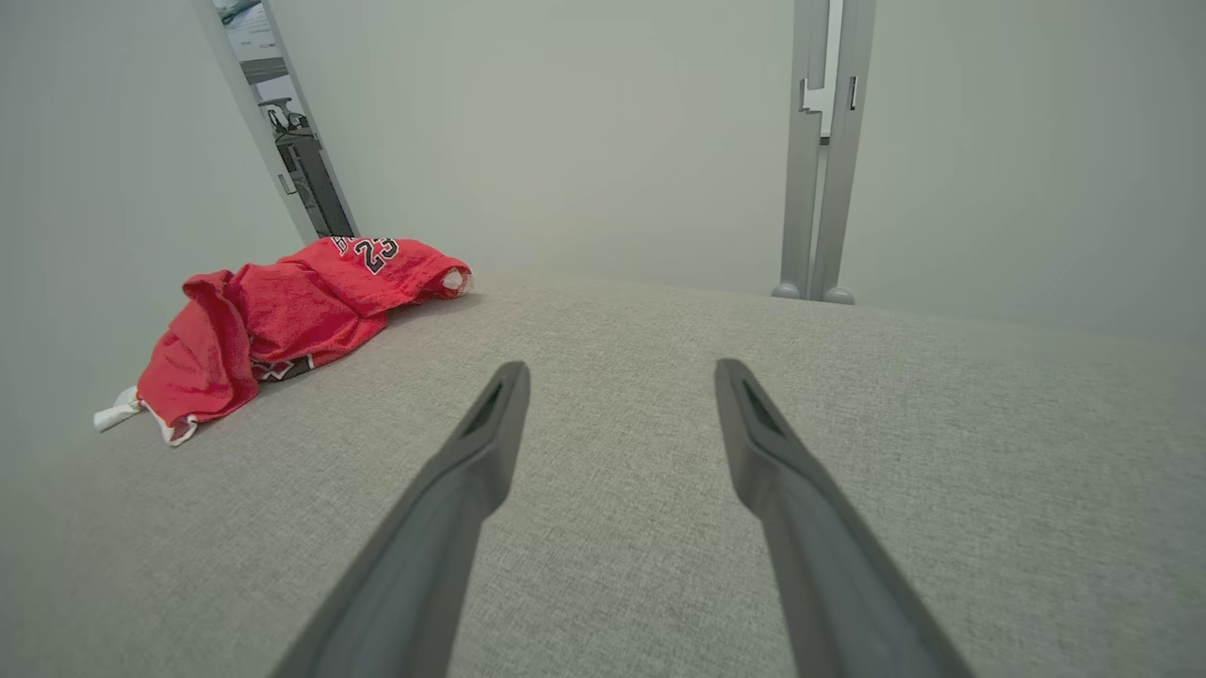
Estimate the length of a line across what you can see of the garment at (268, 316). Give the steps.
Real span ≈ 28.0 cm
Endpoints: (124, 393), (413, 240)
Span in pixels = √((413 − 124)² + (393 − 240)²) = 327 px
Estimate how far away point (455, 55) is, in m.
0.730
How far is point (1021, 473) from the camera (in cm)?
19.8
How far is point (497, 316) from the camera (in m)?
0.402
